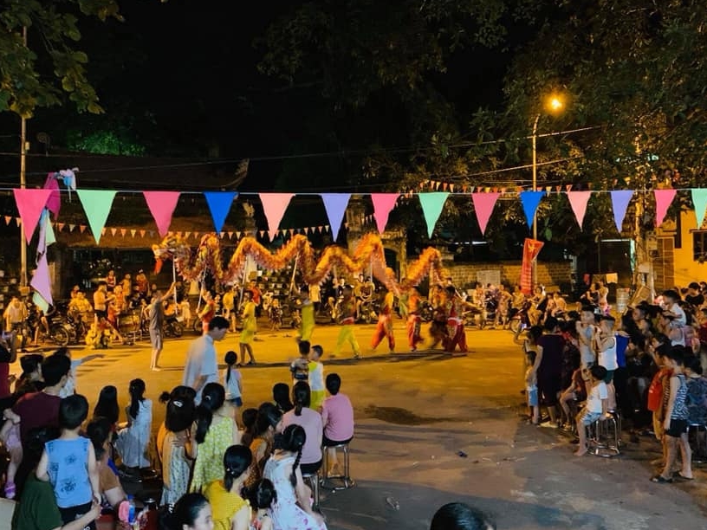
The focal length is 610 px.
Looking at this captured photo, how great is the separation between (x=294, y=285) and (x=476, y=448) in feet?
40.2

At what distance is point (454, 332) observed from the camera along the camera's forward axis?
49.0 ft

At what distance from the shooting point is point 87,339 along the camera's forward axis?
54.7ft

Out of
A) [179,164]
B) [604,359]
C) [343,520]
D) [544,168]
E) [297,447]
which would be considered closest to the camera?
[297,447]

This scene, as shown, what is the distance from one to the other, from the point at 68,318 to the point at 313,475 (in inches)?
546

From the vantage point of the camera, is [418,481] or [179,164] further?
[179,164]

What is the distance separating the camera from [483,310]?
20719 mm

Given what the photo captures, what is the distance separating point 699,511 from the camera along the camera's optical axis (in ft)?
19.1

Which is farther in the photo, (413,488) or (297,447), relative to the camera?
(413,488)

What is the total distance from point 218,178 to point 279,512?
21581 millimetres

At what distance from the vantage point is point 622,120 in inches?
371

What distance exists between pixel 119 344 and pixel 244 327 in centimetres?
613

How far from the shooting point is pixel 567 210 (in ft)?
70.8

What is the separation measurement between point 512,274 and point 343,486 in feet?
72.4

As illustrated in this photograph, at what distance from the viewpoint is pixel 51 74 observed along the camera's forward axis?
1969 cm

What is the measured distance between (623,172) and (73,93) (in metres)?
8.87

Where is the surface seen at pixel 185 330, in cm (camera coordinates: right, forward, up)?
(-546, 1976, -213)

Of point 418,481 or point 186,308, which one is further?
point 186,308

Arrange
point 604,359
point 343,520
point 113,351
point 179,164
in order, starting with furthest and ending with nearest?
point 179,164
point 113,351
point 604,359
point 343,520

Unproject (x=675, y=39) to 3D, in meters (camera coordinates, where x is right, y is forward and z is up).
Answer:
(4.35, 8.36, 3.05)

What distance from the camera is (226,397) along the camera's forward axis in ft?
21.3

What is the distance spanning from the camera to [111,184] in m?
21.5

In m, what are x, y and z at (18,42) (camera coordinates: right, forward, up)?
(-3.42, 6.06, 2.28)
